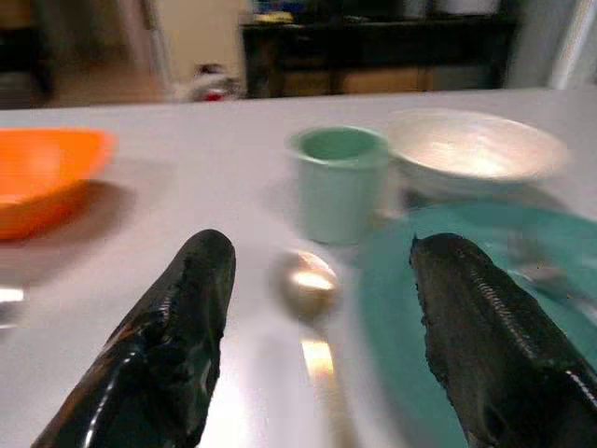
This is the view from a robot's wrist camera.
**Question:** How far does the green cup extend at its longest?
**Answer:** approx. 103 millimetres

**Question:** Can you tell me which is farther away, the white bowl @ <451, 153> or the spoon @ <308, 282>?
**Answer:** the white bowl

